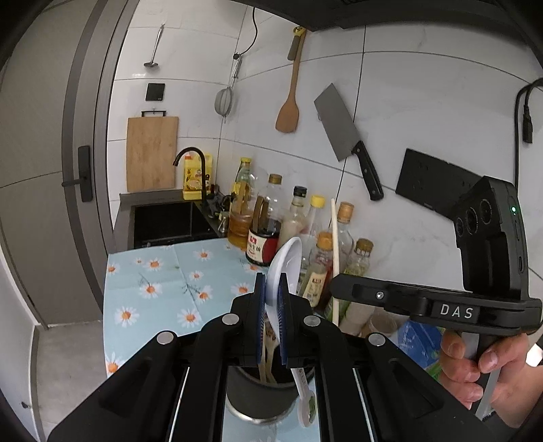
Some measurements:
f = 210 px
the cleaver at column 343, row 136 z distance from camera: 41 centimeters
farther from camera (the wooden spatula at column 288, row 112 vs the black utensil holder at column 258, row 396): the wooden spatula
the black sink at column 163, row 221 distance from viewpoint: 94 centimeters
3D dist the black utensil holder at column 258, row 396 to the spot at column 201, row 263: 45 centimeters
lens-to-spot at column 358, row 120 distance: 38 centimeters
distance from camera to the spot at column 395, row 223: 35 centimeters
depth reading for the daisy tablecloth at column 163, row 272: 50 centimeters
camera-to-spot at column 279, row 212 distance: 56 centimeters
